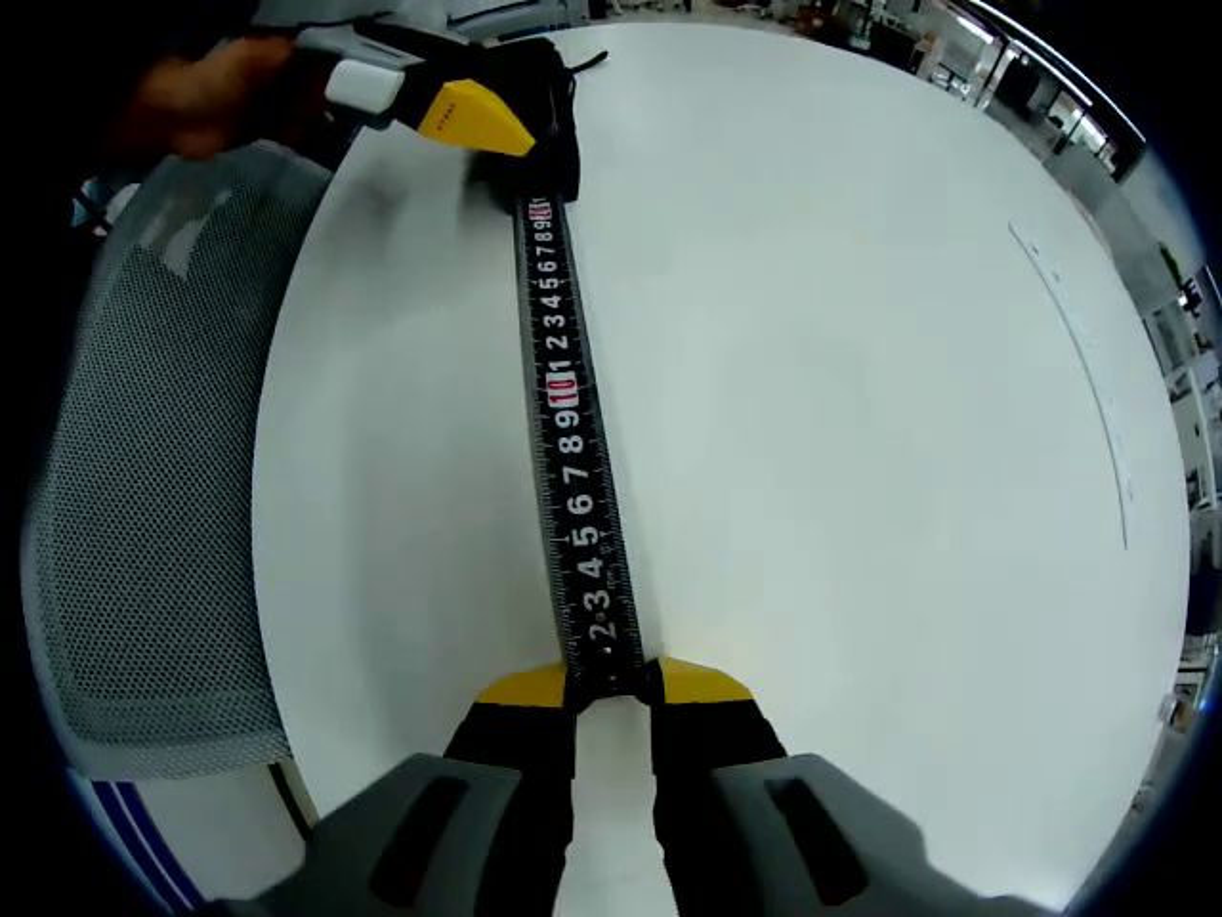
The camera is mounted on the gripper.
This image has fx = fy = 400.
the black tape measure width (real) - 2.4cm.
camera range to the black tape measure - 12.2cm.
